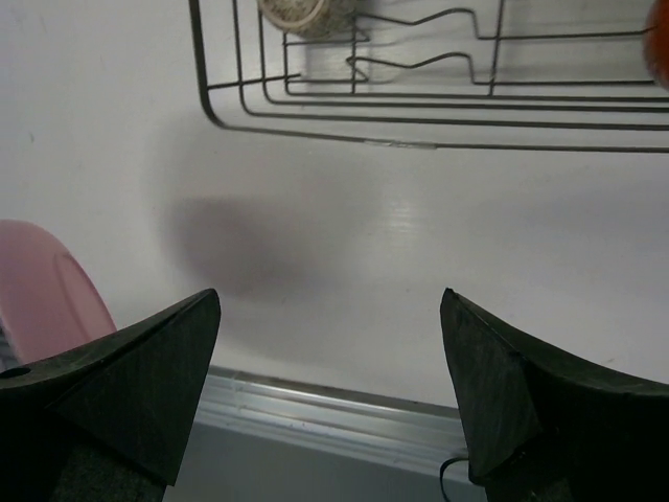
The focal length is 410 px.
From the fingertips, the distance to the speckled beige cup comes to 23 cm.
